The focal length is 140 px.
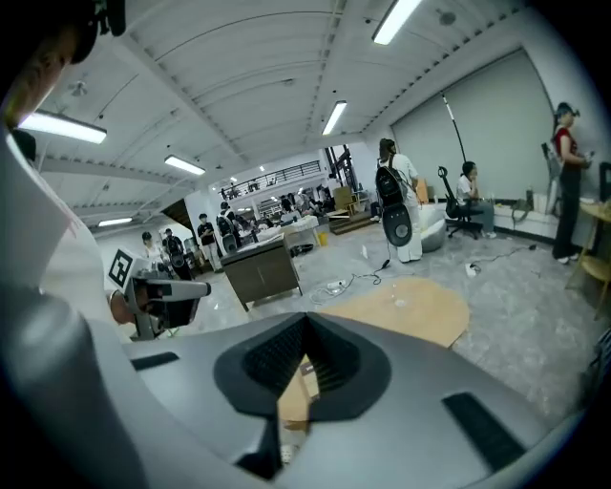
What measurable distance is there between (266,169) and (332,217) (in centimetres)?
287.7

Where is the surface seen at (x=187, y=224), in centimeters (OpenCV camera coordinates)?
(-428.4, -62.7, 444.9)

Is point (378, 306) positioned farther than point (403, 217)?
No

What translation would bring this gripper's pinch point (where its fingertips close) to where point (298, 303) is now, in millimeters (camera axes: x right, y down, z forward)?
(-58, 659, 1489)

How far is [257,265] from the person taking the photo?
1.424 metres

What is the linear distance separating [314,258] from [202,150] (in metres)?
3.515

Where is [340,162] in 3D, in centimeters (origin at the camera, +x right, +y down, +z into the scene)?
(147.7, -321.0, 532.5)

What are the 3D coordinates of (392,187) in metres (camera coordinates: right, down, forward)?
(0.882, -0.539, 1.248)

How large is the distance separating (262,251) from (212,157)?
3.396 meters

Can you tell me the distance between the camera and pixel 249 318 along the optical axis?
1.511 m

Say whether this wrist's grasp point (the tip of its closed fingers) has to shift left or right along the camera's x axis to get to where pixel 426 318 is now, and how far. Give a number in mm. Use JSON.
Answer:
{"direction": "right", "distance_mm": 462}

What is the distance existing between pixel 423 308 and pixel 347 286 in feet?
4.006

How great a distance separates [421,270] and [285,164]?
4.972 m

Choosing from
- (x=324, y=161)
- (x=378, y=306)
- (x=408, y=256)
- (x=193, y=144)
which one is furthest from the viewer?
(x=324, y=161)

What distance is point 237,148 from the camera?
309.1 centimetres

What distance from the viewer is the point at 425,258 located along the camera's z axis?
155.7 centimetres

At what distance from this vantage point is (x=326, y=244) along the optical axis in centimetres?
350.2

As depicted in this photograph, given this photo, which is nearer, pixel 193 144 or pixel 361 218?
pixel 193 144

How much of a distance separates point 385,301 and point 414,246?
4.427ft

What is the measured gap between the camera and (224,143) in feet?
8.364

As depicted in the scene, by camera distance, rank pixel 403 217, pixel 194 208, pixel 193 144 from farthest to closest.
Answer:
pixel 194 208
pixel 193 144
pixel 403 217

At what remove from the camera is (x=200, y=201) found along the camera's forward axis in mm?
3886

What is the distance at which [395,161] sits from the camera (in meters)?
1.285

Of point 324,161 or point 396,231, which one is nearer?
point 396,231

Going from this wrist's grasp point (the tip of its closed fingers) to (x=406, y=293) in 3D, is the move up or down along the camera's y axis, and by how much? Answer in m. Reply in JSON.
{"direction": "down", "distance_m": 0.189}

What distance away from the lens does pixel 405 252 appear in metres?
1.585

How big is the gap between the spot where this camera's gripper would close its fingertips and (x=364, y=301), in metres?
0.649
